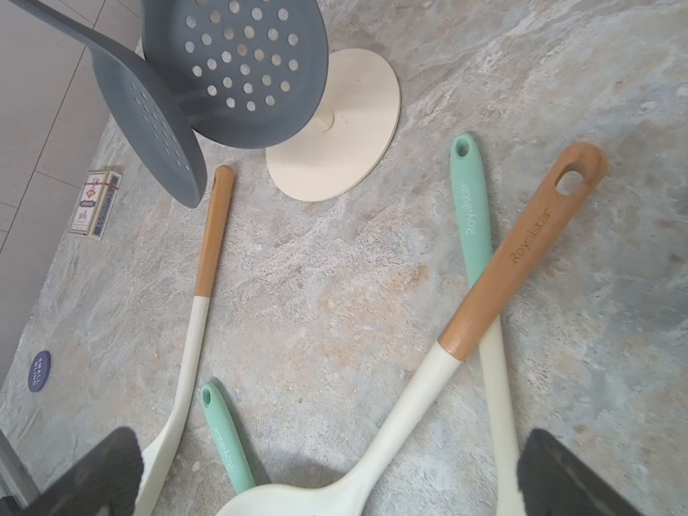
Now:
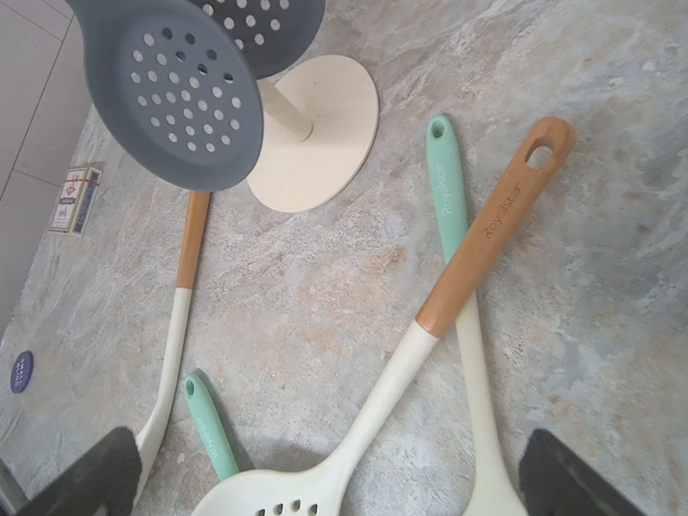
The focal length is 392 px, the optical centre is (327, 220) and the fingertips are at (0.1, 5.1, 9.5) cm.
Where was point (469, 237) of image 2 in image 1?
[495, 260]
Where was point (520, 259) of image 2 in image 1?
[545, 283]
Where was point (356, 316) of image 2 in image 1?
[375, 333]
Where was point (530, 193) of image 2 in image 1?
[559, 219]
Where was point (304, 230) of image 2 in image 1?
[324, 243]
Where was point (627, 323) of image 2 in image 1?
[657, 355]
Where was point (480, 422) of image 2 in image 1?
[502, 448]
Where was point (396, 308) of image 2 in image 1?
[417, 326]
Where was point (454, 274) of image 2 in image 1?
[479, 298]
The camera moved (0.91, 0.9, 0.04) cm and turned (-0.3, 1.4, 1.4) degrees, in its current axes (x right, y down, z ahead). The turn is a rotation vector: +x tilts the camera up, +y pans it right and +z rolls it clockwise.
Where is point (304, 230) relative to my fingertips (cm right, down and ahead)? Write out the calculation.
In image 1: (324, 243)
Lens distortion: small
Corrected for the turn = (324, 243) rotated by (0.3, -1.4, -1.4) degrees = (315, 241)
Parallax in x = 315 - 304 = 11 px
Pixels from centre = 315 - 327 = -12 px
Depth = (focal length * move right - pixels from centre * move ahead) / parallax = (392 * 0.91 - (-12) * 0.04) / 11 = (356.72 - (-0.48)) / 11 = 357.2 / 11 = 32.5 cm
Right of the camera = (x - centre x) * depth / focal length = (304 - 327) * 32.5 / 392 = -1.9 cm
Down from the camera = (y - centre y) * depth / focal length = (230 - 220) * 32.5 / 392 = 0.8 cm
From the fingertips = (right, down, depth) - fingertips = (-1.9, 0.8, 32.5) - (0.1, 5.1, 9.5) = (-2.0, -4.3, 23.0) cm
Would the fingertips close on that exact spot? no
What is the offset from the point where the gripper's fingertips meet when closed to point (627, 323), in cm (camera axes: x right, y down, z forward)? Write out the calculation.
In image 1: (657, 355)
Lens distortion: small, but non-square pixels can throw off triangulation
Estimated depth: about 19.9 cm
Right of the camera: about 15.3 cm
Down from the camera: about 4.9 cm
From the fingertips = (right, down, depth) - fingertips = (15.3, 4.9, 19.9) - (0.1, 5.1, 9.5) = (15.2, -0.2, 10.4) cm
Would the fingertips close on that exact spot? no
